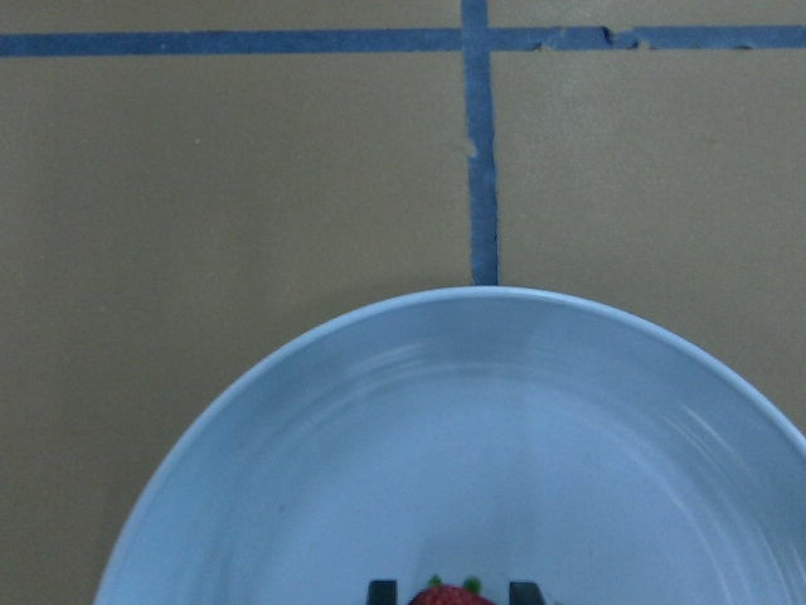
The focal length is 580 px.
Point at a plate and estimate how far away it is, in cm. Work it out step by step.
Position in the image: (501, 435)
Endpoints: (450, 289), (450, 580)
Span in the image = 580 - 289 = 291 px
Actual span ≈ 8.3 cm
Distance from the camera = focal length · actual span / span in the image = 580 · 8.3 / 291 = 16.5 cm
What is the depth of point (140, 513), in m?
0.147
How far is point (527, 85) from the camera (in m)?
0.207
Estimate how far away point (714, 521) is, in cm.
16.7
